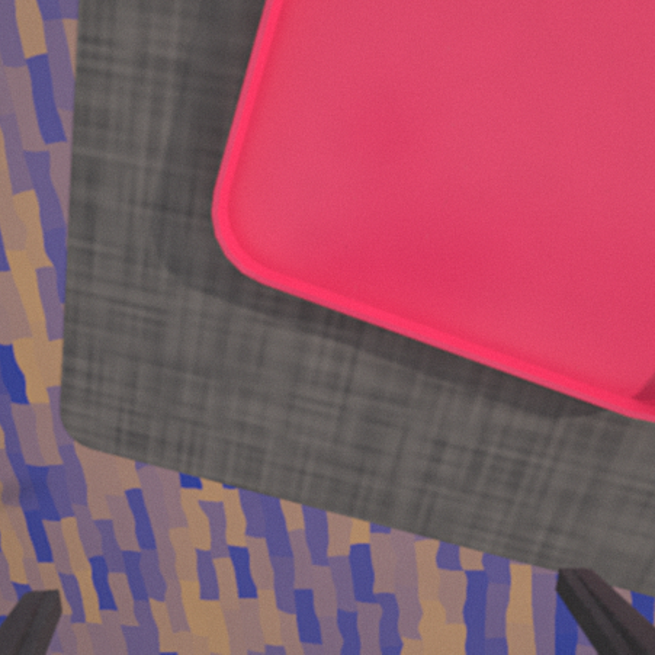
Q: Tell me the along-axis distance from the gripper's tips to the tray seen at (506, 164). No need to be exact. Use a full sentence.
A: Moving straight along its axis, the tool tip reaches the level of the tray seen at (506, 164) after 3 in.
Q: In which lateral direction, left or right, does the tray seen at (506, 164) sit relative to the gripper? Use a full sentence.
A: Relative to the end effector, the tray seen at (506, 164) falls on the right.
